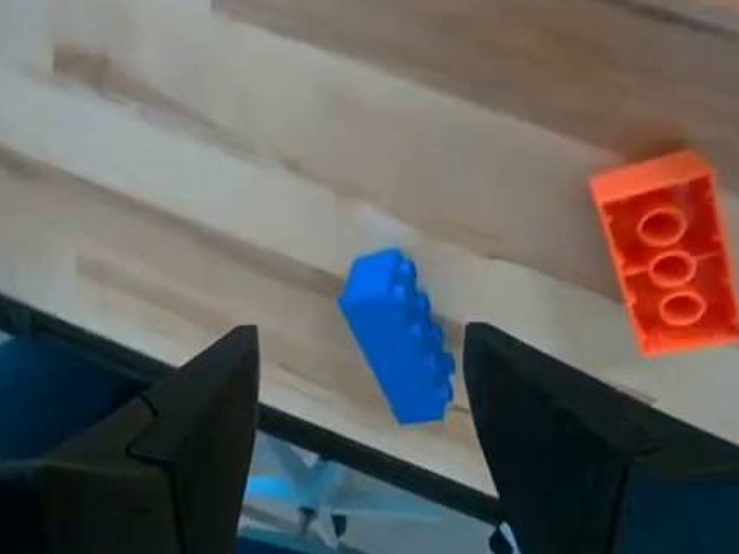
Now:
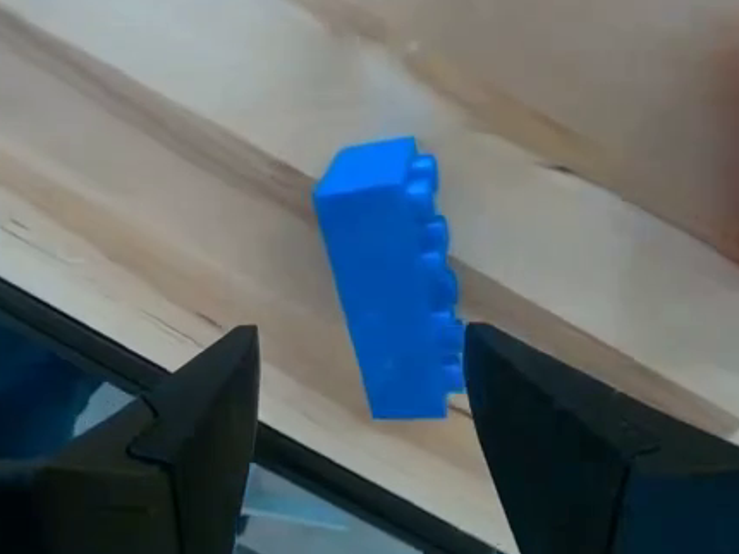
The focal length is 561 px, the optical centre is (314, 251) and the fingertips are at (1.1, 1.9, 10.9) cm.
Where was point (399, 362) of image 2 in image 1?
[409, 387]
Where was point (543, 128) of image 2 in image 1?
[475, 235]
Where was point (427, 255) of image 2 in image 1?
[417, 320]
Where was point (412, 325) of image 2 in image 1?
[414, 363]
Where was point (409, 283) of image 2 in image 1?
[408, 336]
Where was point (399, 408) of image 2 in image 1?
[416, 415]
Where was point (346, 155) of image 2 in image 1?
[359, 263]
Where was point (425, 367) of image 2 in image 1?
[427, 389]
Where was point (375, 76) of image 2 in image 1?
[369, 218]
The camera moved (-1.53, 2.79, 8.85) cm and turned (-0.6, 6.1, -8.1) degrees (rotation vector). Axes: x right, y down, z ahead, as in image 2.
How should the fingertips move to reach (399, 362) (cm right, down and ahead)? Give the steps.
Same point in image 1: (409, 387)
Lens distortion: small
With the camera's turn undone = (409, 387) rotated by (0.6, -6.1, 8.1) degrees = (329, 387)
Parallax in x = 329 − 399 = -70 px
Pixels from centre = 329 − 314 = 15 px
Depth = (focal length × move right − pixels from centre × move ahead) ÷ parallax = (561 × (-1.53) − 15 × 8.85) ÷ (-70) = (-858.33 − 132.75) ÷ (-70) = -991.08 ÷ (-70) = 14.2 cm
Right of the camera = (x − centre x) × depth ÷ focal length = (399 − 314) × 14.2 ÷ 561 = 2.2 cm
Down from the camera = (y − centre y) × depth ÷ focal length = (362 − 251) × 14.2 ÷ 561 = 2.8 cm
From the fingertips = (right, down, depth) − fingertips = (2.2, 2.8, 14.2) − (1.1, 1.9, 10.9) = (1.1, 0.9, 3.3) cm
Between the fingers? no
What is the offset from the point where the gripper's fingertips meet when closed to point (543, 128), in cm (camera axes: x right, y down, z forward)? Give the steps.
Same point in image 1: (475, 235)
Lens distortion: small
With the camera's turn undone = (475, 235) rotated by (0.6, -6.1, 8.1) degrees = (413, 248)
Parallax in x = 413 − 543 = -130 px
Pixels from centre = 413 − 314 = 99 px
Depth = (focal length × move right − pixels from centre × move ahead) ÷ parallax = (561 × (-1.53) − 99 × 8.85) ÷ (-130) = (-858.33 − 876.15) ÷ (-130) = -1734.48 ÷ (-130) = 13.3 cm
Right of the camera = (x − centre x) × depth ÷ focal length = (543 − 314) × 13.3 ÷ 561 = 5.4 cm
Down from the camera = (y − centre y) × depth ÷ focal length = (128 − 251) × 13.3 ÷ 561 = -2.9 cm
From the fingertips = (right, down, depth) − fingertips = (5.4, -2.9, 13.3) − (1.1, 1.9, 10.9) = (4.3, -4.8, 2.4) cm
Between the fingers? no
